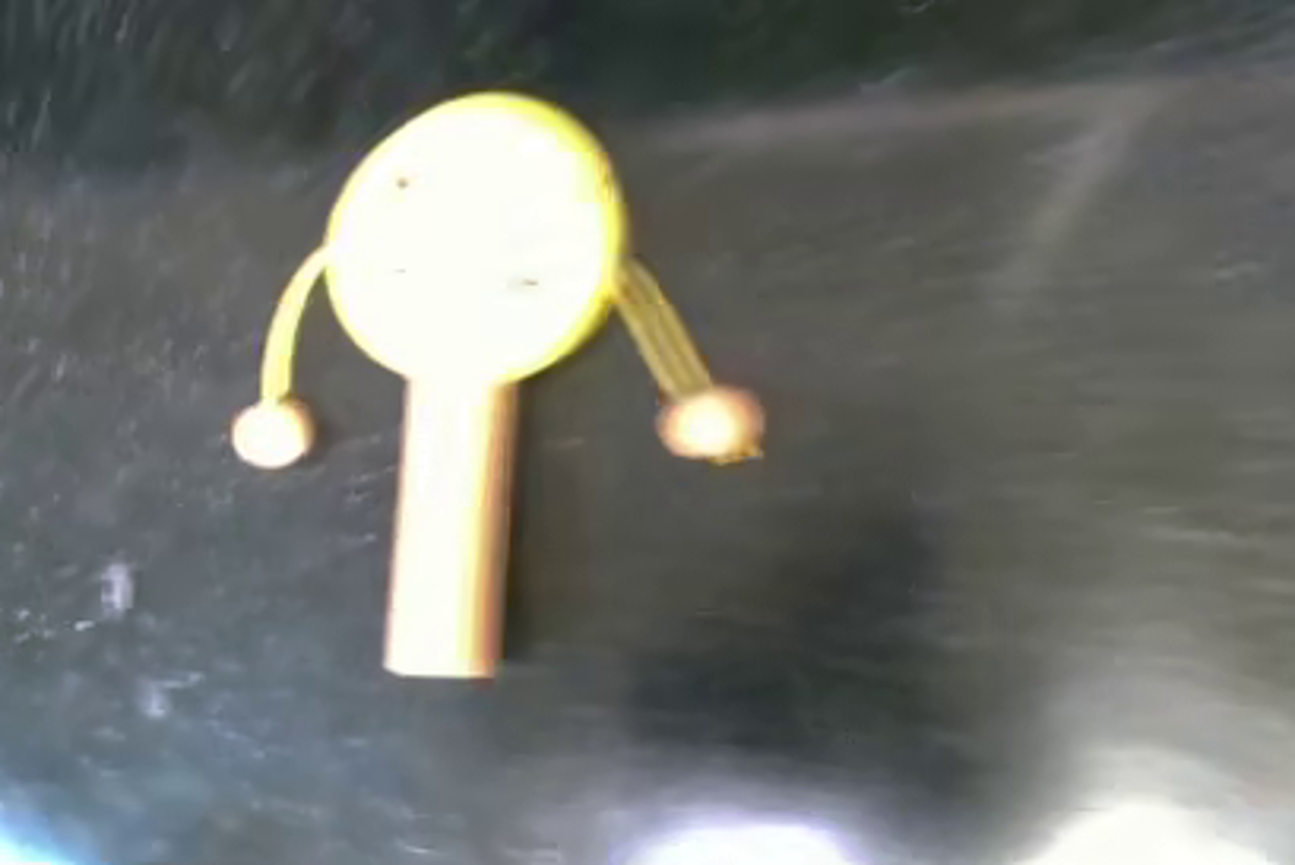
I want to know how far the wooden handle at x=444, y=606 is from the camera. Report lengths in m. 0.193
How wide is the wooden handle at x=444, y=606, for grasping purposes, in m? 0.020
